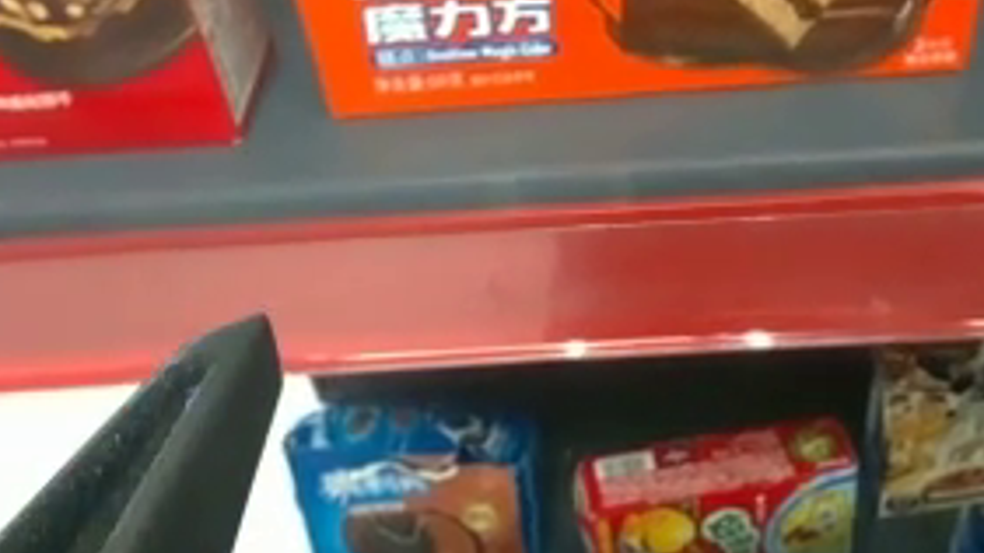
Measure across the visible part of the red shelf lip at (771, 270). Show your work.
Real size ≈ 3.7 cm
Endpoints: (767, 195), (776, 345)
Size in the image = sqrt((776 - 767)^2 + (345 - 195)^2) = 150 px
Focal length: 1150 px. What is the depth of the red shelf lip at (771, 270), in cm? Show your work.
Distance = focal length * real size / size in the image = 1150 * 3.7 / 150 = 28.4 cm
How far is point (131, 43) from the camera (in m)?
0.26
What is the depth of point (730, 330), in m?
0.28
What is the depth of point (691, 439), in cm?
59.3
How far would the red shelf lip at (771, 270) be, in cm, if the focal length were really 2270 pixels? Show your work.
Distance = focal length * real size / size in the image = 2270 * 3.7 / 150 = 56.0 cm
